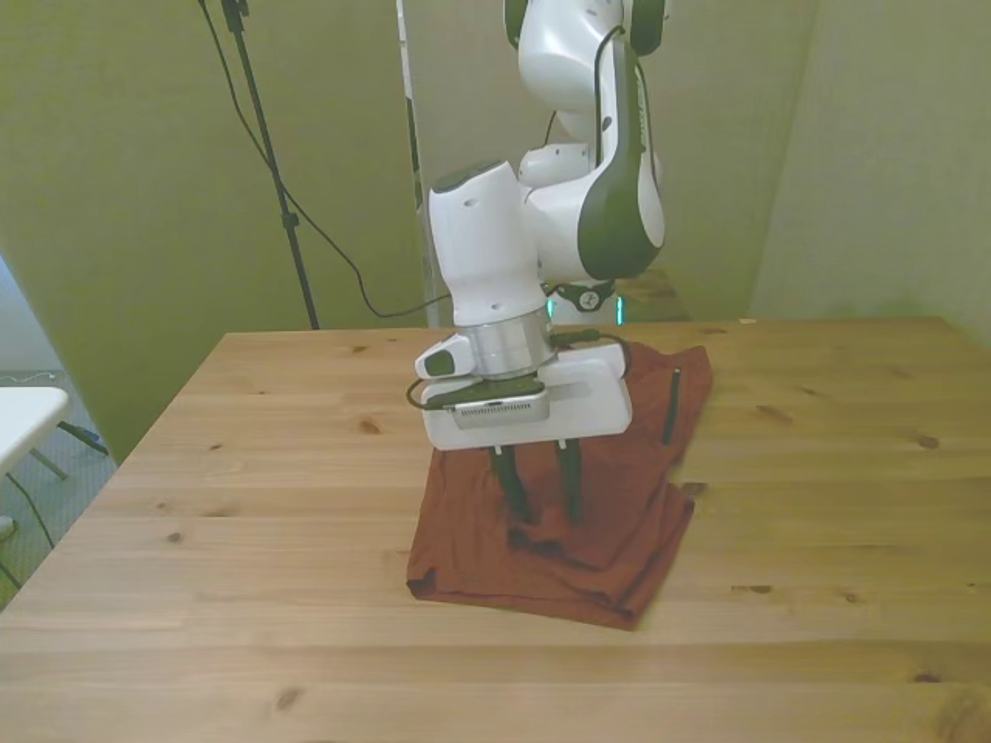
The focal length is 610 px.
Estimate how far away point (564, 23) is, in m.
0.617
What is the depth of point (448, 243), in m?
0.511
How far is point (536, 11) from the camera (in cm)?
63.9
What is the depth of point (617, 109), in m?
0.564
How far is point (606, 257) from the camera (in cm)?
52.8
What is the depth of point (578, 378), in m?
0.540
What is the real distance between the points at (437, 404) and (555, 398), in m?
0.118
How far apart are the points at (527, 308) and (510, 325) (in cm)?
2.1
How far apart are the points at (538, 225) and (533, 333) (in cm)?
10.4
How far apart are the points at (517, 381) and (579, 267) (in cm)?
11.8
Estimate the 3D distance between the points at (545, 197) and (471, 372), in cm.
17.5
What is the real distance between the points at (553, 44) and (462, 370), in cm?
35.0
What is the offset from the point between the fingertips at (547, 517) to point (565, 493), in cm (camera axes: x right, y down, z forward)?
1.6, -3.1, -2.9
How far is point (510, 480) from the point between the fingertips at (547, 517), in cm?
5.7
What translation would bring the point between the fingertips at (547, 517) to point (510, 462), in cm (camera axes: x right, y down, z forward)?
-3.8, -5.9, -1.4
